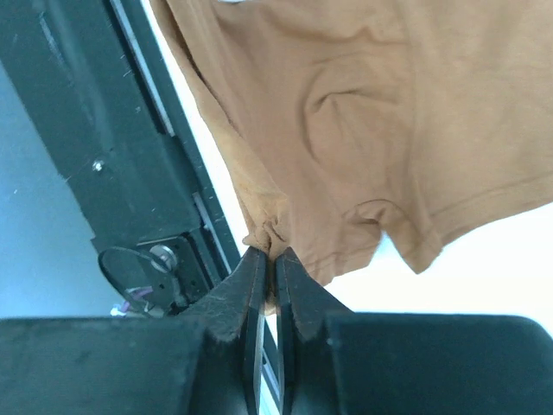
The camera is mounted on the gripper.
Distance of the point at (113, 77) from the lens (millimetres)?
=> I'd estimate 310 mm.
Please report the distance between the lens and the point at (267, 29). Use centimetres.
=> The camera is 24 cm from the point at (267, 29).
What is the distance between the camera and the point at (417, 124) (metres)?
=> 0.25 m, roughly.
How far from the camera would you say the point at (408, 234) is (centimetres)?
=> The depth is 27 cm.
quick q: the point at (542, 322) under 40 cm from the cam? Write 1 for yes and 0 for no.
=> 1
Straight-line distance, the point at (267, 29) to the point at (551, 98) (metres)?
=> Best guess: 0.18 m.
